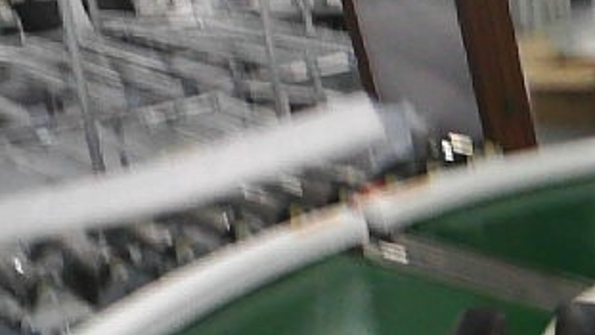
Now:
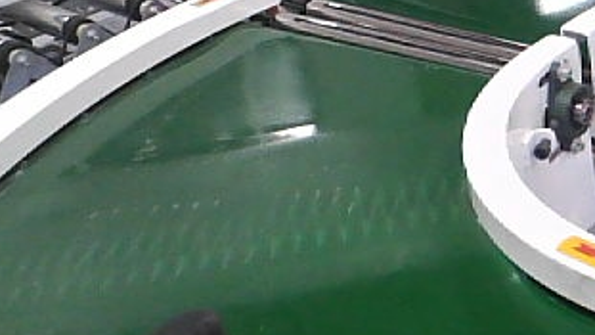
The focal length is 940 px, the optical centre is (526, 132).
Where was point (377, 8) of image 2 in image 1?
[455, 245]
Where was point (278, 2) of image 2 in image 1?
[365, 234]
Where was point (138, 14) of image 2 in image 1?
[232, 233]
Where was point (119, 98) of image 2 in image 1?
[211, 314]
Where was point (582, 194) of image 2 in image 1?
out of view
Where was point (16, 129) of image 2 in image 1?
out of view
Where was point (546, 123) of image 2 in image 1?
out of view
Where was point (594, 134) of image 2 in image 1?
out of view
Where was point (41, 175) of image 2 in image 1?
out of view
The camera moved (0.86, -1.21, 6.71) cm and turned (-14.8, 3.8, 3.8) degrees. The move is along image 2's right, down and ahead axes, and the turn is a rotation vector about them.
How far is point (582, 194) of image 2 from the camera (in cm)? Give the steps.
Match in image 1: out of view, so can't triangulate
Depth: about 104.1 cm
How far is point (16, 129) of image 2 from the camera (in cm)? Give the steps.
Match in image 1: out of view, so can't triangulate
Depth: about 99.5 cm
